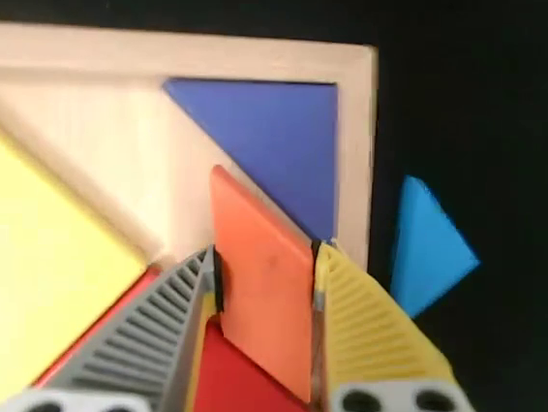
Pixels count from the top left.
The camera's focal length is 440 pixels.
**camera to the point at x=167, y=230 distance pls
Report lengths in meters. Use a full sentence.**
In camera coordinates, the point at x=167, y=230 has a depth of 0.12 meters.

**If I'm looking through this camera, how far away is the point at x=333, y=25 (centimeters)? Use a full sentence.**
The point at x=333, y=25 is at a depth of 12 centimeters.

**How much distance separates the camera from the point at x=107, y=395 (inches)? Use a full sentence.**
The point at x=107, y=395 is at a depth of 3 inches.

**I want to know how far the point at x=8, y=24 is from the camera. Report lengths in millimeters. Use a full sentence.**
Relative to the camera, the point at x=8, y=24 sits at a depth of 106 millimeters.

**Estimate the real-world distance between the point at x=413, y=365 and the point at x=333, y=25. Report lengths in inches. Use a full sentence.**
The distance of the point at x=413, y=365 from the point at x=333, y=25 is about 4 inches.

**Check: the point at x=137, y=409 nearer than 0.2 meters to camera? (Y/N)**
Y

